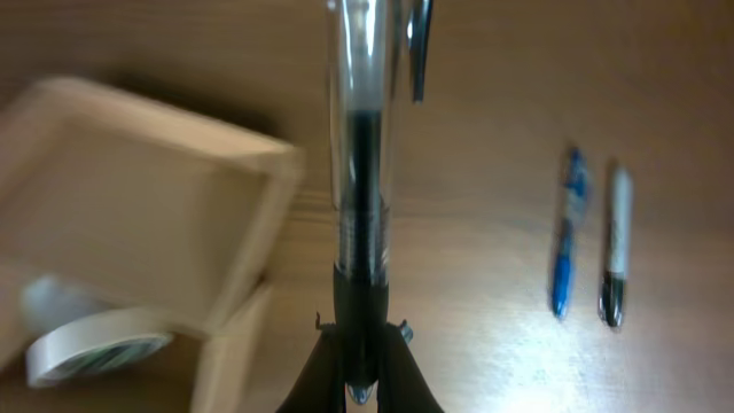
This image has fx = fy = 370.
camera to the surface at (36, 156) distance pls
28.8 cm
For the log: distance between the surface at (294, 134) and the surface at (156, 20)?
15.1 cm
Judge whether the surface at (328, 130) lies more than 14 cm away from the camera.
Yes
